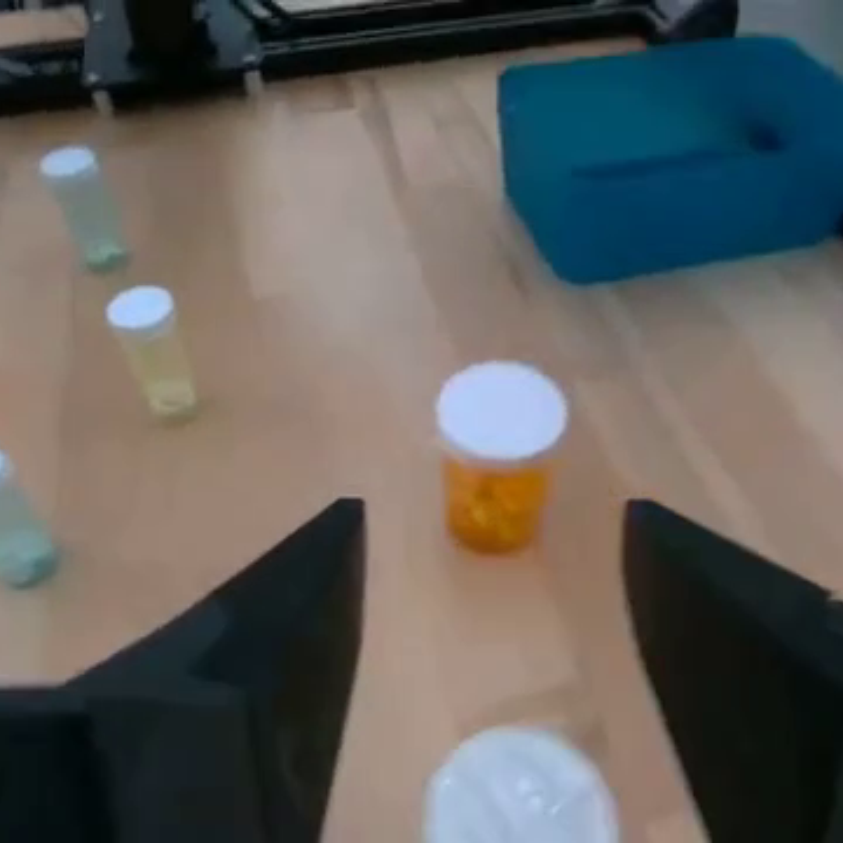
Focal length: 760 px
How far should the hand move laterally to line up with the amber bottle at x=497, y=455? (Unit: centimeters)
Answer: Best guess: 1.5 centimeters to the right.
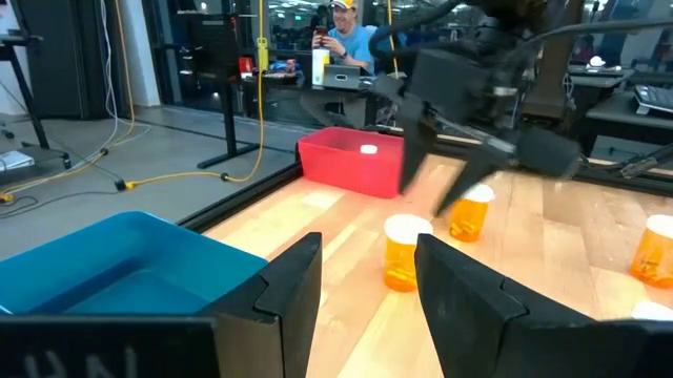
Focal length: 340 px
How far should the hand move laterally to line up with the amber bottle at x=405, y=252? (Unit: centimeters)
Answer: Best guess: 5.0 centimeters to the right.
